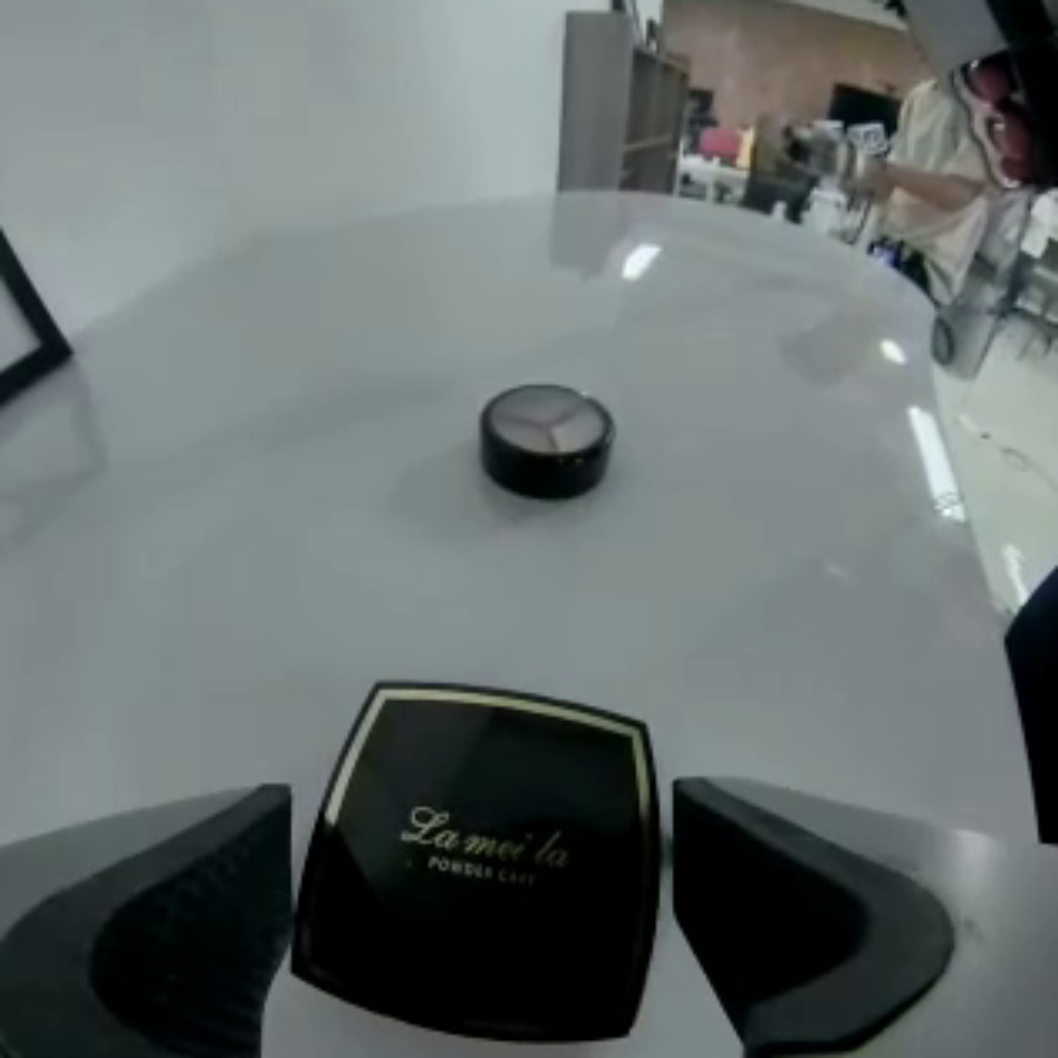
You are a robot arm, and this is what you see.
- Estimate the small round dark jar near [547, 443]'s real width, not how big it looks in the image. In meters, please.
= 0.046
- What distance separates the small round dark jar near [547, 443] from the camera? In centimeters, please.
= 17.3
